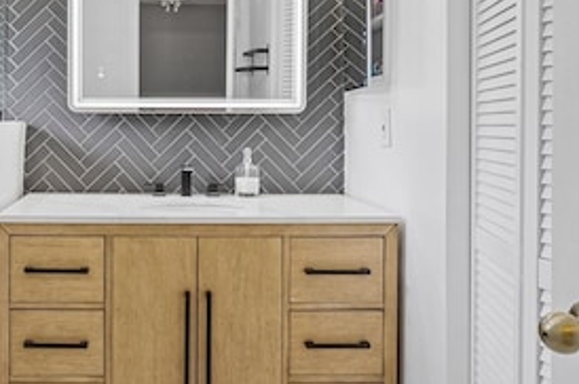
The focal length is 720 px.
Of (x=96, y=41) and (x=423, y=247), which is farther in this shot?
(x=96, y=41)

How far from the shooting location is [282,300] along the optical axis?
2.27 meters

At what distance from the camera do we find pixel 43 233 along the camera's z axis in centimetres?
211

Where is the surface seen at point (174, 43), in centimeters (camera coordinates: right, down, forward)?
(-44, -57, 273)

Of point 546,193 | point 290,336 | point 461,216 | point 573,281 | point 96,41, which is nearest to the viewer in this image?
point 573,281

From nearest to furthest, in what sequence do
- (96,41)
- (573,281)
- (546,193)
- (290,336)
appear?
1. (573,281)
2. (546,193)
3. (290,336)
4. (96,41)

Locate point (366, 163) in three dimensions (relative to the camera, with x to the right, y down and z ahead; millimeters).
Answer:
(259, -107, 2670)

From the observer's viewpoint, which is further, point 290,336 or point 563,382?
point 290,336

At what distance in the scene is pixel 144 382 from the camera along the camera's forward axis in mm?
2207

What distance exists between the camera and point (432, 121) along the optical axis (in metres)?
2.00

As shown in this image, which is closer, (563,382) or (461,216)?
(563,382)

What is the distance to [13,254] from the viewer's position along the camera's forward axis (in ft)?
6.85

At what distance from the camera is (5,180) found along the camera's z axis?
2296mm

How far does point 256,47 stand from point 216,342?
3.80ft

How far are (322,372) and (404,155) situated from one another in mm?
699

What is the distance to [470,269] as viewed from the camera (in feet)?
6.38

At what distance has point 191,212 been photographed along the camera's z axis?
227 centimetres

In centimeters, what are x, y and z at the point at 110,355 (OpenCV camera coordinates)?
(-54, 50, 218)

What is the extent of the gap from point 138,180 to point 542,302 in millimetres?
1693

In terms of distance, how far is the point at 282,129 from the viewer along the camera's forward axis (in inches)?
114

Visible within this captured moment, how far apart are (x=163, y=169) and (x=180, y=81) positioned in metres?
0.36

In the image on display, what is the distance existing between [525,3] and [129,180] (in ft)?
5.77

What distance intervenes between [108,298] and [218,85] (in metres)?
1.00
